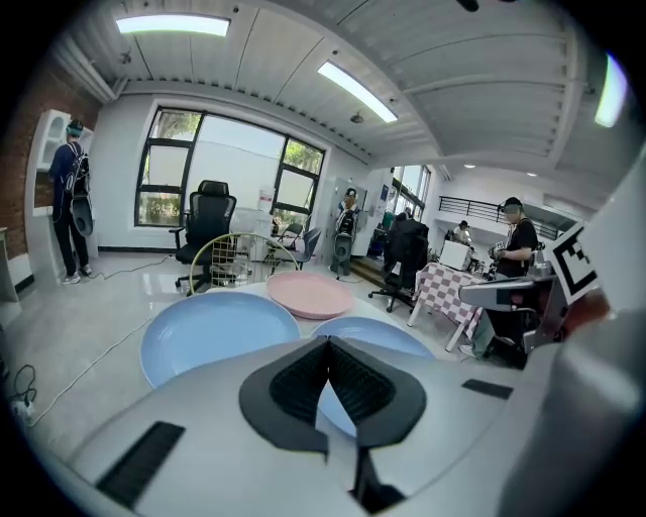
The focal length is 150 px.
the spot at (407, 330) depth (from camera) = 1.46 m
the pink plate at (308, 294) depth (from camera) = 0.44 m
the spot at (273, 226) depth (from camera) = 2.89 m
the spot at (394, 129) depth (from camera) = 2.10 m
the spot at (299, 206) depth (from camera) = 3.24 m
